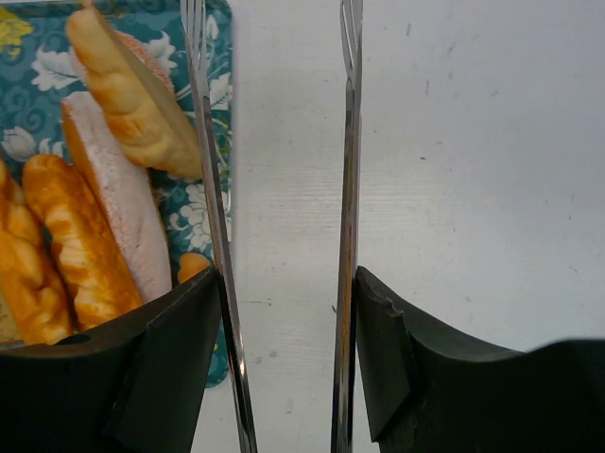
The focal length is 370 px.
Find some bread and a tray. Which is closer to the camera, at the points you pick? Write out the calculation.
Bread: pixel (101, 288), depth ≈ 26.4 cm
Tray: pixel (39, 77), depth ≈ 37.7 cm
Comparison: 26.4 < 37.7
Answer: bread
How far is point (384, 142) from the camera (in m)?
0.35
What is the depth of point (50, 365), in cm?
4.8
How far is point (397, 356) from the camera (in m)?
0.08
